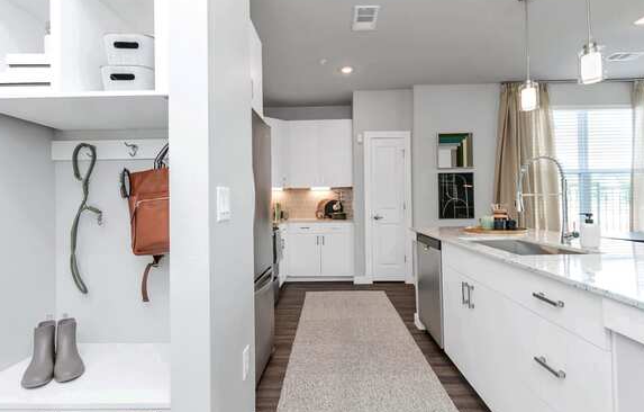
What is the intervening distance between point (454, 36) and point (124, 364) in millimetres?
3778

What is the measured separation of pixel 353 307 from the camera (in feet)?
12.8

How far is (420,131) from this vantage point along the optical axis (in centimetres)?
491

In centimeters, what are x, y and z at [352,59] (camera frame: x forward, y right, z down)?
(400, 35, -170)

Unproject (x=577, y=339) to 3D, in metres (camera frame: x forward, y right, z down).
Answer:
(1.16, 0.84, 0.44)

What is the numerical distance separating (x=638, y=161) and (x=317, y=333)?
519cm

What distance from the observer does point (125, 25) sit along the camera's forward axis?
1.34m

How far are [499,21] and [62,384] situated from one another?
3.97 meters

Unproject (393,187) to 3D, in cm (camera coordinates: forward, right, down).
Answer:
(520, 107, -28)

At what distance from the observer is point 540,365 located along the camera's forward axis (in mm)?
1376

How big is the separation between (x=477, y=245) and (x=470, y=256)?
0.27 ft

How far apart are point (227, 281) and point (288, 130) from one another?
14.7 ft

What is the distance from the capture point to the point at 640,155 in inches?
194

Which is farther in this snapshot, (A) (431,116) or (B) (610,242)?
(A) (431,116)

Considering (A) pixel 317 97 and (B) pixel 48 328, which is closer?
(B) pixel 48 328

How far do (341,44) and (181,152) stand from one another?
10.1 ft

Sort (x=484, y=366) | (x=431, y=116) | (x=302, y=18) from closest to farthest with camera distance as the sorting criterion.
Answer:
(x=484, y=366)
(x=302, y=18)
(x=431, y=116)

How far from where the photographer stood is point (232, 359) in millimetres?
1286

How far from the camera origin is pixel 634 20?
3.30 m

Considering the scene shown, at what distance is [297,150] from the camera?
216 inches

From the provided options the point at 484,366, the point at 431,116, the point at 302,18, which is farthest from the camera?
the point at 431,116

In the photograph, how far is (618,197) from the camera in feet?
16.6

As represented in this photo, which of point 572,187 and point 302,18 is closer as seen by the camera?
point 302,18
